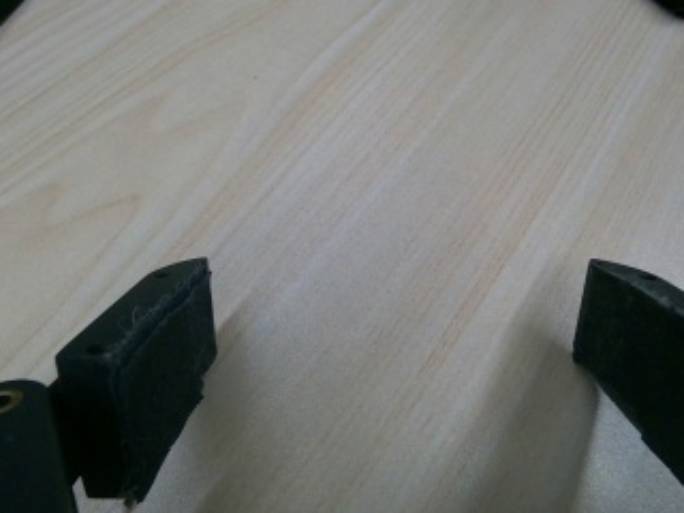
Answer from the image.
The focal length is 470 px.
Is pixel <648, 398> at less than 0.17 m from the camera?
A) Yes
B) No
A
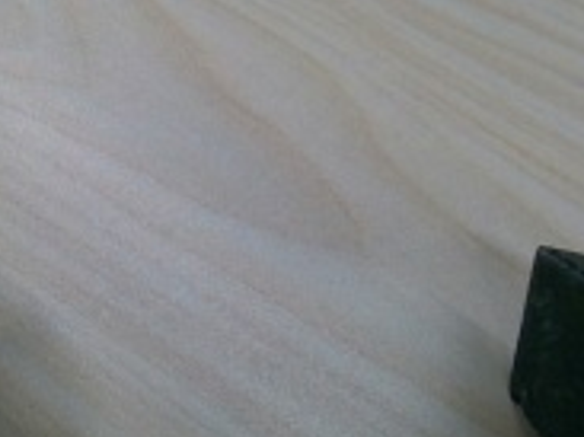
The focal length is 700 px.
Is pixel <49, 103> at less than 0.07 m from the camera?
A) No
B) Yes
A
